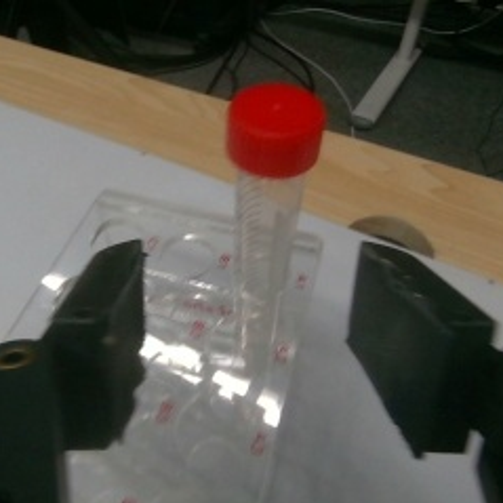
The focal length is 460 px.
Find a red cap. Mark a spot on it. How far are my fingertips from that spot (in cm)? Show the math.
Where the fingertips would meet: at (239, 287), depth ≈ 11.2 cm
Red cap: at (276, 112), depth ≈ 9.5 cm
Forward = object depth − fingertip depth = 9.5 − 11.2 = -1.7 cm
Right of the fingertips ≈ 0.6 cm
Down from the fingertips ≈ -3.7 cm
Total distance = √(forward² + right² + down²) = √((-1.7)² + 0.6² + (-3.7)²) = 4.1 cm
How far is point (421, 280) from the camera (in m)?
0.085
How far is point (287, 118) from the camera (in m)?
0.094
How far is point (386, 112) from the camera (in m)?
1.301
